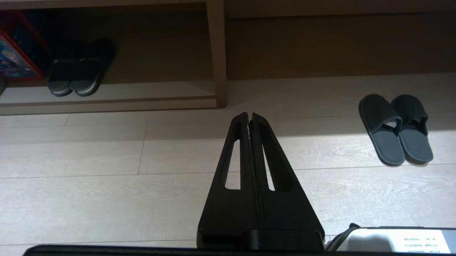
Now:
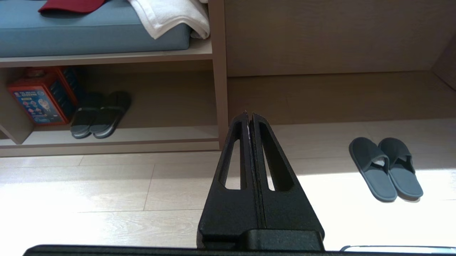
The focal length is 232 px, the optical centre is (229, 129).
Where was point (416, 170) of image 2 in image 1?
[430, 131]
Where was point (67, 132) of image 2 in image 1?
[45, 88]
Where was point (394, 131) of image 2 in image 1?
[411, 86]
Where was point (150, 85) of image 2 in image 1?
[136, 30]
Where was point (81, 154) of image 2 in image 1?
[66, 113]
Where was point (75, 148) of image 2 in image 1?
[57, 106]
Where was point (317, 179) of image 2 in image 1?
[322, 141]
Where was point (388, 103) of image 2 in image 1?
[409, 53]
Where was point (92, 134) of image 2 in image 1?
[74, 91]
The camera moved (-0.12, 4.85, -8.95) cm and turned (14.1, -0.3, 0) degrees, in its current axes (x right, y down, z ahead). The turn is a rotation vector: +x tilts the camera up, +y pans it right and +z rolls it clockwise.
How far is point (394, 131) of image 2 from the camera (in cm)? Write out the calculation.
Same point in image 1: (411, 86)
Lens distortion: small
With the camera's turn undone = (411, 86) rotated by (-14.1, 0.3, 0) degrees = (410, 144)
Disparity in x = 410 - 394 = 16 px
Pixels from centre = 410 - 229 = 181 px
Depth = (focal length * move right - pixels from centre * move ahead) / disparity = (232 * (-0.12) - 181 * (-8.95)) / 16 = (-27.84 - (-1619.95)) / 16 = 1592.11 / 16 = 99.5 cm
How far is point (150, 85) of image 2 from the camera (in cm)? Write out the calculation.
Same point in image 1: (136, 30)
Lens distortion: small
With the camera's turn undone = (136, 30) rotated by (-14.1, 0.3, 0) degrees = (144, 92)
Disparity in y = 92 - 85 = 7 px, too small to triangulate
Estimated depth ≈ 115.3 cm
